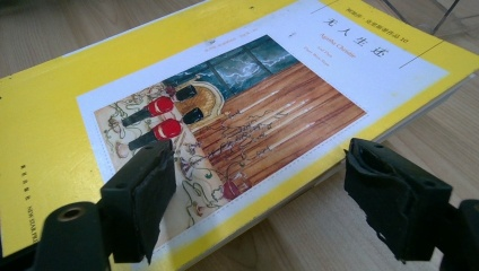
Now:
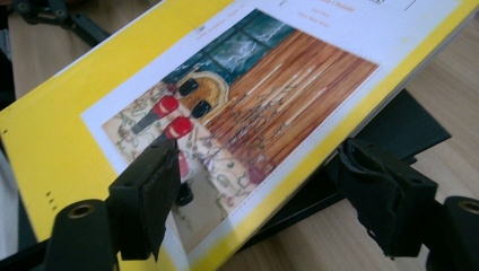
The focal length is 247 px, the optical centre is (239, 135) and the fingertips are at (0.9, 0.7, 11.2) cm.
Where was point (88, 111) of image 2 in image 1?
[85, 95]
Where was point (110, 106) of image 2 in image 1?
[106, 95]
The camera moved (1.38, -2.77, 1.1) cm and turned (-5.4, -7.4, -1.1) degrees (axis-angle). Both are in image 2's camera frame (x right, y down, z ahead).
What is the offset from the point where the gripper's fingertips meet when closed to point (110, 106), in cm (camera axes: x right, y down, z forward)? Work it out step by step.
Same point in image 1: (106, 95)
Lens distortion: small
Without the rotation = (106, 95) rotated by (5.4, 7.4, 1.1) degrees = (144, 72)
Shift in x = 144 - 110 = 34 px
Pixels from centre = 144 - 239 = -95 px
Depth = (focal length · move right - pixels from centre · move ahead) / shift = (247 · 1.38 - (-95) · 1.1) / 34 = (340.86 - (-104.5)) / 34 = 445.36 / 34 = 13.1 cm
Right of the camera = (x - centre x) · depth / focal length = (110 - 239) · 13.1 / 247 = -6.8 cm
Down from the camera = (y - centre y) · depth / focal length = (106 - 135) · 13.1 / 247 = -1.5 cm
From the fingertips = (right, down, depth) - fingertips = (-6.8, -1.5, 13.1) - (0.9, 0.7, 11.2) = (-7.7, -2.2, 1.9) cm
Would the fingertips close on that exact spot? no
